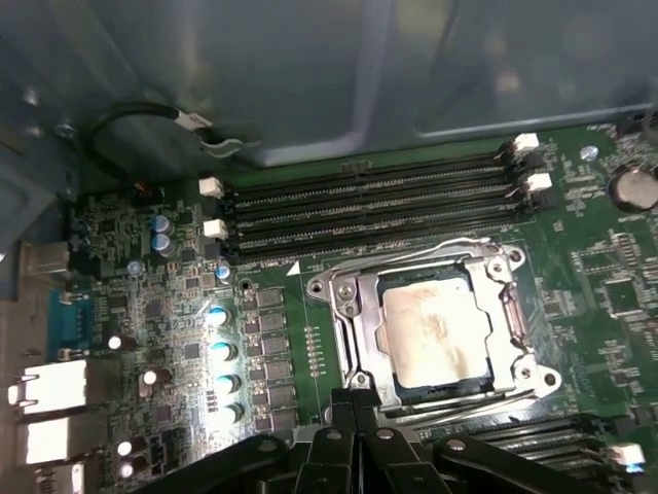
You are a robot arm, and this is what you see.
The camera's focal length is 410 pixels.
Q: Can you tell how far the cpu cover at <511, 314> is from the camera?
(A) 84.5 cm
(B) 17.9 cm
(C) 183.7 cm
(D) 38.9 cm
A: B
Q: So how far away from us is the point at <371, 83> in this picture?
(A) 8.2 cm
(B) 58.4 cm
(C) 30.3 cm
(D) 15.7 cm
A: D
Q: Which of the point at <131, 206> and the point at <163, 137> is at the front, depth-wise?
(A) the point at <131, 206>
(B) the point at <163, 137>
A: B
Q: Find the distance between the point at <415, 421> and the cpu cover at <511, 314>.
(A) 3.7 cm
(B) 1.3 cm
(C) 2.2 cm
(D) 6.2 cm
A: D
Q: camera to the point at <393, 307> distance pls
(A) 6.0 cm
(B) 17.7 cm
(C) 10.3 cm
(D) 30.5 cm
A: B
